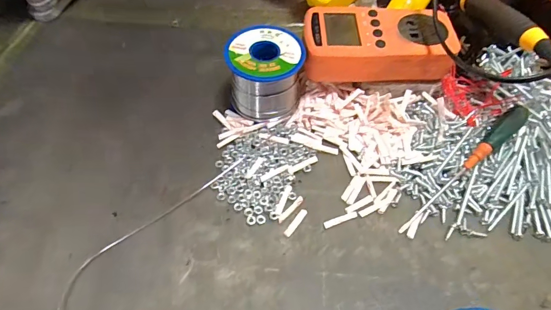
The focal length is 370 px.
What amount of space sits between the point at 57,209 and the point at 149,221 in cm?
7.0

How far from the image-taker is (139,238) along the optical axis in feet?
0.905

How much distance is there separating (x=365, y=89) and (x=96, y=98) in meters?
0.249

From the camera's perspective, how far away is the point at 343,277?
0.266 meters

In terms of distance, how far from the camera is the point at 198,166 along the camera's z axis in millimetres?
314

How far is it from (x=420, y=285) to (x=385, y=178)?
8.7cm

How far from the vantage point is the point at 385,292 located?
10.20 inches

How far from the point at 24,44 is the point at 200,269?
319mm

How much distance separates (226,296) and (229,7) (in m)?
0.331

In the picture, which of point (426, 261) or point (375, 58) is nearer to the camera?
point (426, 261)

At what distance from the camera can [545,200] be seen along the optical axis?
29.7 cm

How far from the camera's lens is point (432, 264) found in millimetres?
272

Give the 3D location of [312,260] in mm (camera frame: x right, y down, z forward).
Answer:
(27, 77, 273)

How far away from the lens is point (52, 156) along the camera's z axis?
12.28 inches

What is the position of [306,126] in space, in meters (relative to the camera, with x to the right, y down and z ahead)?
(0.028, -0.026, 0.333)

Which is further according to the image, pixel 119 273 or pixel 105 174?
pixel 105 174

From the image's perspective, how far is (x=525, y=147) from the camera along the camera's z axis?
0.315 m

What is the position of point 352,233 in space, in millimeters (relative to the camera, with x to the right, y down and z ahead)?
(58, 60, 283)

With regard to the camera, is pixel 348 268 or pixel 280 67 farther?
pixel 280 67

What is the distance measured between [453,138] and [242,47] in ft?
0.638

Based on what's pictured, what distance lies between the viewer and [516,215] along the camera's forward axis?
29.4cm
